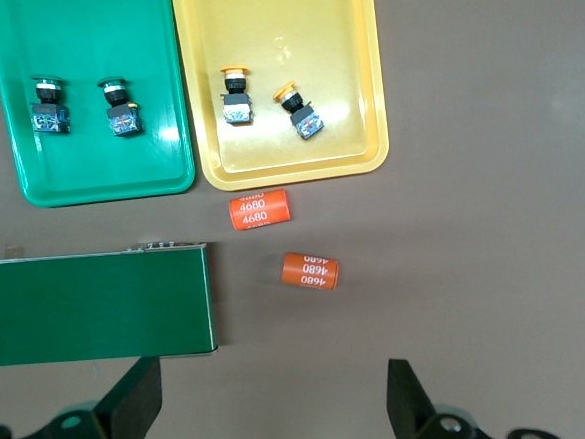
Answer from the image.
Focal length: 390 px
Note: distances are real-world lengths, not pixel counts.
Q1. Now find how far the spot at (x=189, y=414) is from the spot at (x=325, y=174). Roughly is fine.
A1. 18 inches

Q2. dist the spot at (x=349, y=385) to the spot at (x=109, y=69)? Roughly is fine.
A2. 24 inches

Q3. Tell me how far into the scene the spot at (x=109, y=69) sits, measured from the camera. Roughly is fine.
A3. 22 inches

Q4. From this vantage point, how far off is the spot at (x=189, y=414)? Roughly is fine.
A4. 25 inches

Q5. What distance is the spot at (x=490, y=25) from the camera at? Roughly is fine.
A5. 21 inches

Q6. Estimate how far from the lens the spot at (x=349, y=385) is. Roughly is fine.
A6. 24 inches

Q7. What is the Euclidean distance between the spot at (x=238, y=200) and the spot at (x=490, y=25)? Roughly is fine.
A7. 17 inches

